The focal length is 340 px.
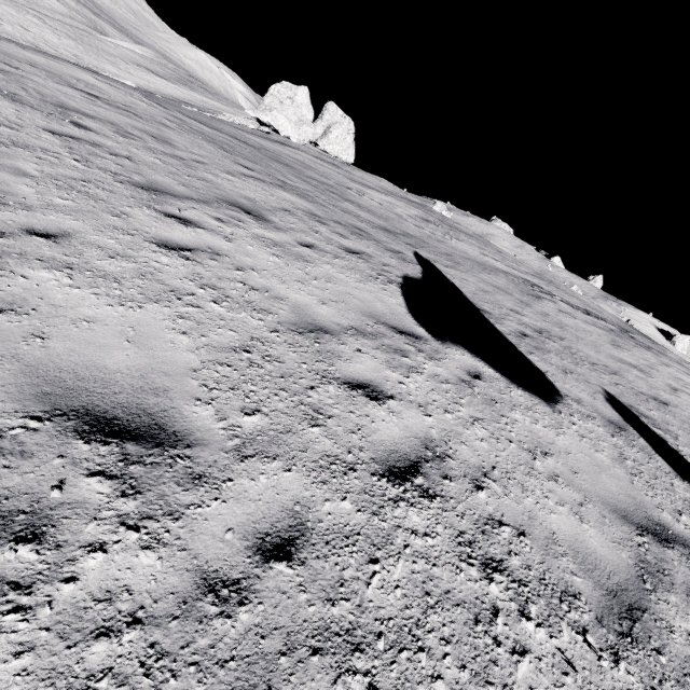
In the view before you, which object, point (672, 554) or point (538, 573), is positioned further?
point (672, 554)

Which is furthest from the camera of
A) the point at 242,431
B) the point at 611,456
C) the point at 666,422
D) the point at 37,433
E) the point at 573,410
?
the point at 666,422

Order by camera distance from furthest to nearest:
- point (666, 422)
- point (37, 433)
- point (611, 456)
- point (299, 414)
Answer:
point (666, 422)
point (611, 456)
point (299, 414)
point (37, 433)

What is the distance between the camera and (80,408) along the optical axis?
7.93 ft

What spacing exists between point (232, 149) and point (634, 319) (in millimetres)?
79319

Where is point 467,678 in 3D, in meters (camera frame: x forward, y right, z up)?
(2.07, 0.74, -2.01)

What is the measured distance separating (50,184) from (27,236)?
1619 mm

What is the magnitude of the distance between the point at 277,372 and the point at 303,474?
118 cm

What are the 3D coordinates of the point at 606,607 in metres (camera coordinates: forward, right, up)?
(2.93, 2.22, -2.23)

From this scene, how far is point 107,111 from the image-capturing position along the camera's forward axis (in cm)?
886

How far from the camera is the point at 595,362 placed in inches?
373

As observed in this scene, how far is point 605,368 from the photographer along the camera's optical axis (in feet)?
30.9

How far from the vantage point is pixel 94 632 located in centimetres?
161

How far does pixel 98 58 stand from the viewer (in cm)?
3881

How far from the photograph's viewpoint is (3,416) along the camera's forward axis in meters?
2.17

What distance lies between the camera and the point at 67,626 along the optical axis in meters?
1.58

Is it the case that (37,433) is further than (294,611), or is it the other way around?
(37,433)

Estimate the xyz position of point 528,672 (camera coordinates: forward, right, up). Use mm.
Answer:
(2250, 1199, -2134)

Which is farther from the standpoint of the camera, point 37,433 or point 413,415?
point 413,415

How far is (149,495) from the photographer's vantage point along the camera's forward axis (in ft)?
7.07

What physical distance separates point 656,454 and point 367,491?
20.1 ft

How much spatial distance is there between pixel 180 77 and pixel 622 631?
70831 millimetres

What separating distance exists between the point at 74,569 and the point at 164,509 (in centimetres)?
47
